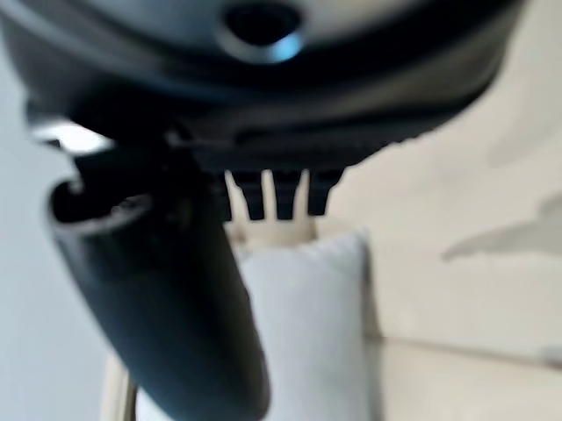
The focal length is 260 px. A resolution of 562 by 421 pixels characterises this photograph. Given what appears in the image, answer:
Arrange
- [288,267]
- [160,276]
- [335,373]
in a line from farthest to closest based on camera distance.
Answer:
[288,267]
[335,373]
[160,276]

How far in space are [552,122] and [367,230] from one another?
261 millimetres

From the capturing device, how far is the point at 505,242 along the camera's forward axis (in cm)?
26.1

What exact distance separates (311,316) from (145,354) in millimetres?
322

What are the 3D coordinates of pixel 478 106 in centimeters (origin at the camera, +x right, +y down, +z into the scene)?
(21.3, -12.2, 28.5)

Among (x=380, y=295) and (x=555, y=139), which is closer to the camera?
(x=555, y=139)

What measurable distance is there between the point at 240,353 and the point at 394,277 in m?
0.353

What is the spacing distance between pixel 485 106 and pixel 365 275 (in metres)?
0.271

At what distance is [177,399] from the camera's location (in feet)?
0.272

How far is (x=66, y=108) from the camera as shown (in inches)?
2.07

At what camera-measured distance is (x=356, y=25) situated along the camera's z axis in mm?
44

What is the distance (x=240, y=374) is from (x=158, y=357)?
1.14 inches

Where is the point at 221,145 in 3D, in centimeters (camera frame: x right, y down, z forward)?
(-1.4, -1.7, 6.2)

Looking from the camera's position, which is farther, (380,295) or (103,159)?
(380,295)

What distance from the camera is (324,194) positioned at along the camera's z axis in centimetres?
13.5

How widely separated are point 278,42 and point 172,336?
74 millimetres

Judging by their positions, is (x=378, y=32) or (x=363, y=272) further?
(x=363, y=272)

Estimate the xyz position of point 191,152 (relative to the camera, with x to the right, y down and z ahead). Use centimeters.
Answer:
(-2.1, -1.6, 6.3)

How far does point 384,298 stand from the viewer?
40.1 cm

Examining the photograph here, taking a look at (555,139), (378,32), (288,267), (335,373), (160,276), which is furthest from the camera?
(288,267)

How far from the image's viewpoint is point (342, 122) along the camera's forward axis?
0.058 meters

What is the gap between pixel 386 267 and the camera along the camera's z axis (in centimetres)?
40.4

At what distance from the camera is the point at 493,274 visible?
10.69 inches
